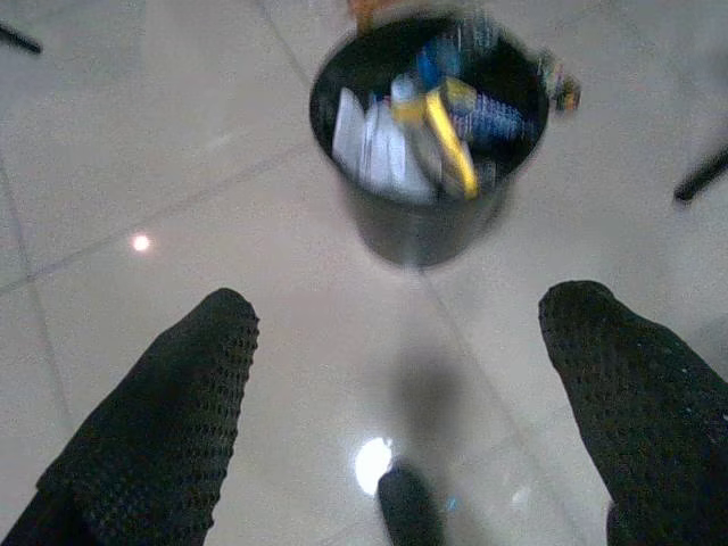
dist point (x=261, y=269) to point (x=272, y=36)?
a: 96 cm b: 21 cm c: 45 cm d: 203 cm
c: 45 cm
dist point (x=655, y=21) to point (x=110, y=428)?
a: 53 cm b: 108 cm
b: 108 cm
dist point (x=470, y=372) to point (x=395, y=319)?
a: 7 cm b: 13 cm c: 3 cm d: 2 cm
b: 13 cm
